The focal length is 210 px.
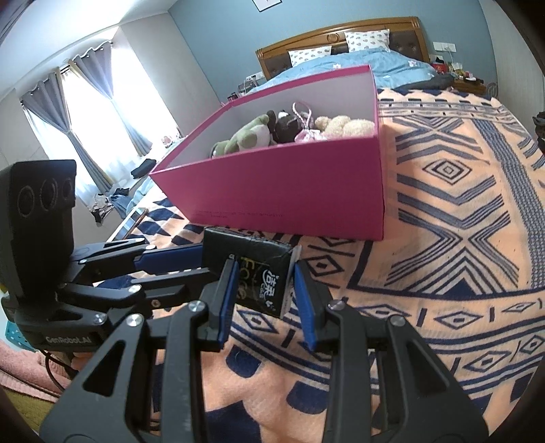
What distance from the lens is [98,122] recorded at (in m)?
1.67

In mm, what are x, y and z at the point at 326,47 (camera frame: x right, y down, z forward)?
(567, -1513, 1394)

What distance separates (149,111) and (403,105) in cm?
263.0

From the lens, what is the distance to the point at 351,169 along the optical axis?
12.8cm

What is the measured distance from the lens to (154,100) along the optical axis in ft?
6.63

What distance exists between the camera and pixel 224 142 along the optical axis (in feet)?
1.09

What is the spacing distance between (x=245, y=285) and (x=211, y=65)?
300.3cm

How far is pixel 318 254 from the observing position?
0.628 feet

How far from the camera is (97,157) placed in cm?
175.8

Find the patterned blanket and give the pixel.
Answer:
(460,256)

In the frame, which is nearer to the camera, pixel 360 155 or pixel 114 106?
pixel 360 155

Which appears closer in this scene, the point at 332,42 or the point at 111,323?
the point at 111,323

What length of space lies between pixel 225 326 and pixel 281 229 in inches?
6.20

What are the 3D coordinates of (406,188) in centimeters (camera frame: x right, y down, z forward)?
(15.6, -2.8, 19.0)

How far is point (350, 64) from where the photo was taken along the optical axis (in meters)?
1.14

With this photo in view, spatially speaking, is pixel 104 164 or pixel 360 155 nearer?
pixel 360 155

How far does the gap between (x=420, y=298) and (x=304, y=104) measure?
0.33 m

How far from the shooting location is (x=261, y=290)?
11.8 cm

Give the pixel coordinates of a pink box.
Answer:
(290, 191)
